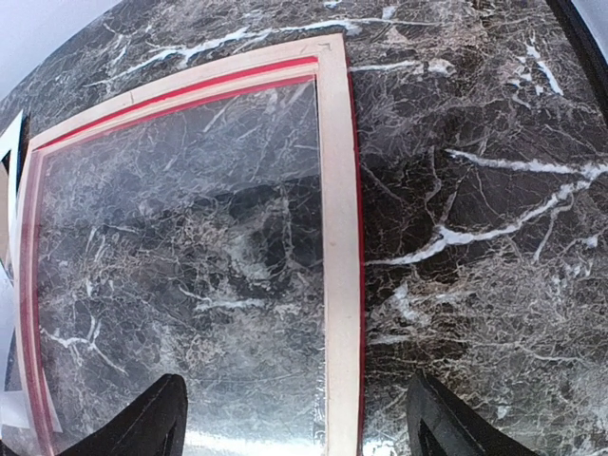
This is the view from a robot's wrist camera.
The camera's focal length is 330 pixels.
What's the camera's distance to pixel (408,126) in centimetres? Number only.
16.9
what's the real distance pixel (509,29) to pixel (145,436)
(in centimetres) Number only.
27.0
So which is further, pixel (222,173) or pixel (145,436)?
pixel (222,173)
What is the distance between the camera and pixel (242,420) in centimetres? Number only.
17.7
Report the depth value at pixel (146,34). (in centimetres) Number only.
25.0
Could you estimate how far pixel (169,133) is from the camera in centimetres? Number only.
22.0
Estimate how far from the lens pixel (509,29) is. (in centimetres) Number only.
15.4
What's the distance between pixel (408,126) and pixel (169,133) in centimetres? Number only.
16.4
